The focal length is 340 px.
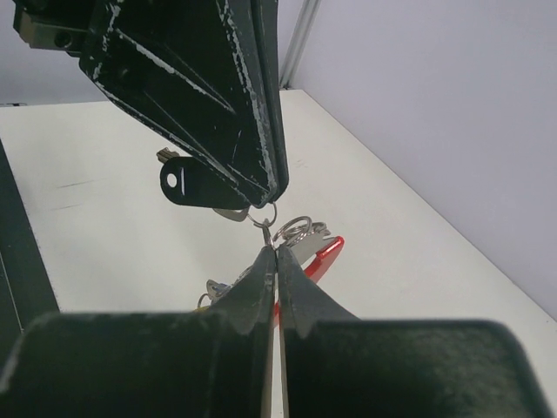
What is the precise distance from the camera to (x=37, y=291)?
0.377 meters

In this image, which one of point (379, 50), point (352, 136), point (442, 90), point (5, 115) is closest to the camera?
point (5, 115)

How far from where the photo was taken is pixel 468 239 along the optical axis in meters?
0.716

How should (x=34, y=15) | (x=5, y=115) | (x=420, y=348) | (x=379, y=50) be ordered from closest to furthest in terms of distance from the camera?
(x=420, y=348) → (x=34, y=15) → (x=5, y=115) → (x=379, y=50)

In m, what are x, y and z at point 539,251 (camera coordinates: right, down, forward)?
(0.480, 0.070, 0.621)

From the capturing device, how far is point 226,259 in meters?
0.487

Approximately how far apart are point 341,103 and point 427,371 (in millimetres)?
914

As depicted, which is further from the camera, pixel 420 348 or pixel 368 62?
pixel 368 62

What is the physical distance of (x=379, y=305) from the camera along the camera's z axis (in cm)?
51.7

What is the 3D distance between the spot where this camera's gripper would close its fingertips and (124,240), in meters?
0.370

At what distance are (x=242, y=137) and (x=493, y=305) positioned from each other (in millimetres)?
642

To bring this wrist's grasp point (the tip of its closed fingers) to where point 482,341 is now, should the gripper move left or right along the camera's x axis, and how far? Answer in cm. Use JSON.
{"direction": "right", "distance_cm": 2.1}

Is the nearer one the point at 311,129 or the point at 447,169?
the point at 447,169

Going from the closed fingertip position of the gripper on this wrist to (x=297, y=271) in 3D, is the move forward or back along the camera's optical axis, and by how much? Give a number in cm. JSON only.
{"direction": "back", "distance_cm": 3.7}

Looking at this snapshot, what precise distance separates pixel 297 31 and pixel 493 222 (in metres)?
0.665

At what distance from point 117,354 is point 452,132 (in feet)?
2.529

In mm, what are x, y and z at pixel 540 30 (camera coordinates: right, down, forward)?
(417, -294, 541)

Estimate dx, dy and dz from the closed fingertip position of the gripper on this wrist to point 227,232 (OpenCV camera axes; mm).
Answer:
(-78, 12, 372)

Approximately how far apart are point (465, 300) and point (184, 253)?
1.560ft

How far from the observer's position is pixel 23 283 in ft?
1.242

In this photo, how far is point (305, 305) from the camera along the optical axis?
0.084 meters

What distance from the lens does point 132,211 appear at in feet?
1.621

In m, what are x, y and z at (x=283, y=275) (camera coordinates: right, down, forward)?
(0.001, 0.020, 0.109)

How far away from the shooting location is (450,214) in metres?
0.734

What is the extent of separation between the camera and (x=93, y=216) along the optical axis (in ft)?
1.535

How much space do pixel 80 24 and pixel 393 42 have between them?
751 mm

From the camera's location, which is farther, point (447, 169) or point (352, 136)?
point (352, 136)
